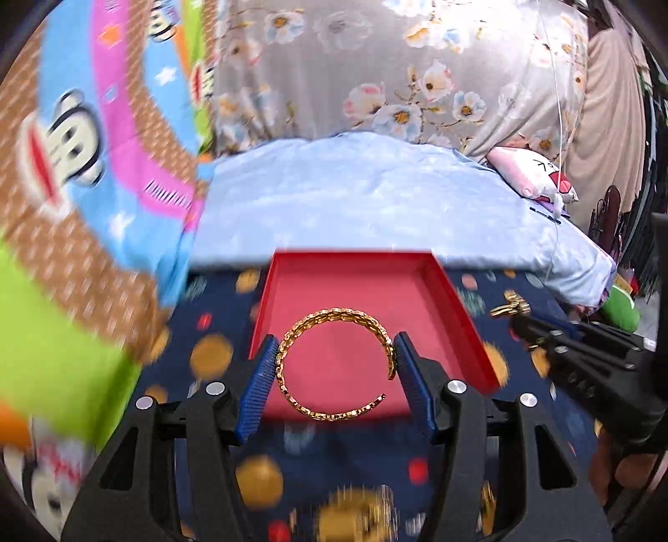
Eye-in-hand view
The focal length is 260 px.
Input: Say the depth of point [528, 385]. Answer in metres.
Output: 0.234m
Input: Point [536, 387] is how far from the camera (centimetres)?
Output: 23.0cm
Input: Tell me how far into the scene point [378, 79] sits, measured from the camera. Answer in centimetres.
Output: 80.6cm
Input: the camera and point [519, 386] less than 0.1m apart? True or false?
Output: false
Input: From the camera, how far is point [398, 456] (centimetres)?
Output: 18.8cm
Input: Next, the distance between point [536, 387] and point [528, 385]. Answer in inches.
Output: 0.6in
